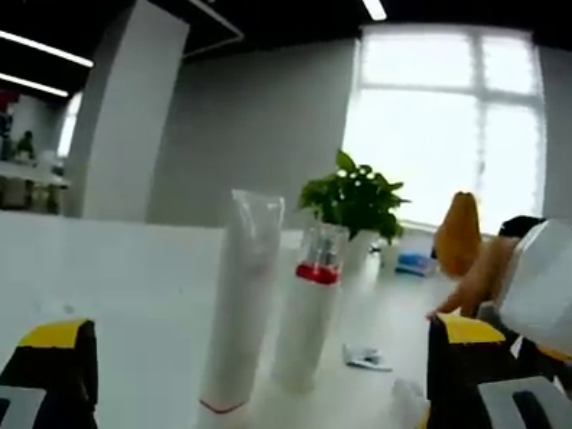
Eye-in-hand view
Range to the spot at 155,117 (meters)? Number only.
2.50

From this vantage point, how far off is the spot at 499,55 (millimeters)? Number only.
1802

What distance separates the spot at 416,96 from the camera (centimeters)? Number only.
219

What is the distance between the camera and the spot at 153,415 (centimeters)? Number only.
18

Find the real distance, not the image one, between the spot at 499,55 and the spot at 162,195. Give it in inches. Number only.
151

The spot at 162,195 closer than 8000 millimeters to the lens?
yes

